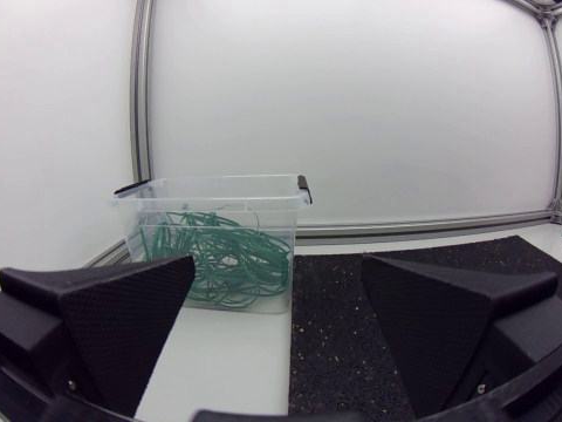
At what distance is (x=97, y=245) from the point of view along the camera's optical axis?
17.70 inches

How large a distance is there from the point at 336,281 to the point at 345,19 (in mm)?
583

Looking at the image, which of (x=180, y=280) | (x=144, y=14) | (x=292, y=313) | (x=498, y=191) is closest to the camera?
(x=180, y=280)

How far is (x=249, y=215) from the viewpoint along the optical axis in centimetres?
30.7

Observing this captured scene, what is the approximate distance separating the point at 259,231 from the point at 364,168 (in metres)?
0.39

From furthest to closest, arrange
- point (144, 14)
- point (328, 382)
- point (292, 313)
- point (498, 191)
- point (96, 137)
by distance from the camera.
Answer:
point (498, 191)
point (144, 14)
point (96, 137)
point (292, 313)
point (328, 382)

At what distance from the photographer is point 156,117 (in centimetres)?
59.0

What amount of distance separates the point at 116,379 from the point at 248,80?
616 mm

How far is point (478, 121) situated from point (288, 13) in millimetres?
576

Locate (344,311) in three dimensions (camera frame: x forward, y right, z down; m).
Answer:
(0.343, 0.088, 0.140)

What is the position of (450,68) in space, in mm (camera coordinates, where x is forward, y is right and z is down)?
(518, 448, -362)

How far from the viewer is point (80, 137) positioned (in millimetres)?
384

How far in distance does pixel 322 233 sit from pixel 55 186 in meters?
0.56

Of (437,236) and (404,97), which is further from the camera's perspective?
(437,236)

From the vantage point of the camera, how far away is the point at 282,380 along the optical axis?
0.24 metres

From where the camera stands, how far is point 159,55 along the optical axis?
54.5 centimetres

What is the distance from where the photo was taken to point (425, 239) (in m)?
0.58

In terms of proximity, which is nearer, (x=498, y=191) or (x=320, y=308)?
(x=320, y=308)

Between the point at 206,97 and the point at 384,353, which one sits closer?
the point at 384,353

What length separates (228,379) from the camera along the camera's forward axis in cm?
24.4

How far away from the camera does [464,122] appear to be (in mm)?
556

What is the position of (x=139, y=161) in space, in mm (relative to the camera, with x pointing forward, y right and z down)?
(576, -345, -117)

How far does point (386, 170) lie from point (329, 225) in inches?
7.62
